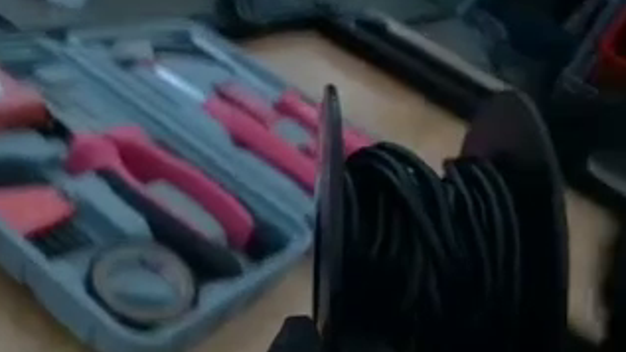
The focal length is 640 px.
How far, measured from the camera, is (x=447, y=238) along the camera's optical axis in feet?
0.401

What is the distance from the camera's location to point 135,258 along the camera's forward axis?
0.249m

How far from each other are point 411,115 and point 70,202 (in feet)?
1.161

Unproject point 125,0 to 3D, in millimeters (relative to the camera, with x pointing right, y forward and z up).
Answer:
(-790, 2710, 729)

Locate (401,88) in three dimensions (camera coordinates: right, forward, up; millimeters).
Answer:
(81, 610, 80)

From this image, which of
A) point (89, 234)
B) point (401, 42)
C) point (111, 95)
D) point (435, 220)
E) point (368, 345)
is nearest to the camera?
point (368, 345)

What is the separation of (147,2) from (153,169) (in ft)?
8.701

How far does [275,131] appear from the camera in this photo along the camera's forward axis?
0.391m

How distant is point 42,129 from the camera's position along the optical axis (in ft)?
0.987

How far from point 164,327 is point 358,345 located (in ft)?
0.492

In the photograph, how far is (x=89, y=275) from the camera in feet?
0.761

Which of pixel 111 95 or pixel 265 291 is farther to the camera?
pixel 111 95

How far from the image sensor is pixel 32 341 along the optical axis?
0.220 meters

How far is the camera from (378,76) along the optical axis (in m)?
0.609

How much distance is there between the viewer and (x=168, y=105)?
35.5 centimetres

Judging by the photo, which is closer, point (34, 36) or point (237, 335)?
point (237, 335)

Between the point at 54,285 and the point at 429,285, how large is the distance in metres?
0.151

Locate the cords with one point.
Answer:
(427, 264)
